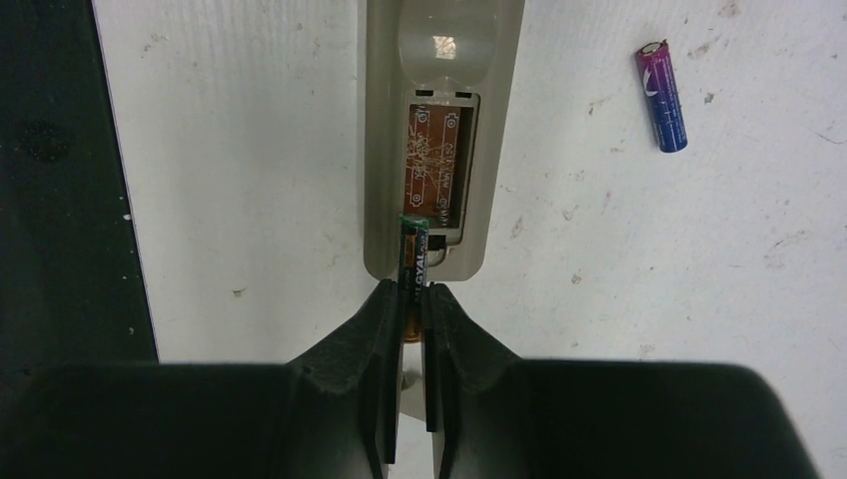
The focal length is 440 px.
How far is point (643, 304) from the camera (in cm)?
22.4
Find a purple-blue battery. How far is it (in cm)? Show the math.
Pixel: (661, 97)
Edge pixels: (650, 43), (673, 152)
Size in pixels = √((673 − 650)² + (152 − 43)²) = 111 px
Physical size ≈ 4.3 cm
Depth = focal length × physical size ÷ size in pixels = 440 × 4.3 ÷ 111 = 17.0 cm
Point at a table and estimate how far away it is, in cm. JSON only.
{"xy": [50, 180], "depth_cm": 15.6}
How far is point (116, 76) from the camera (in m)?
0.14
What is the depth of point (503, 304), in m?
0.21
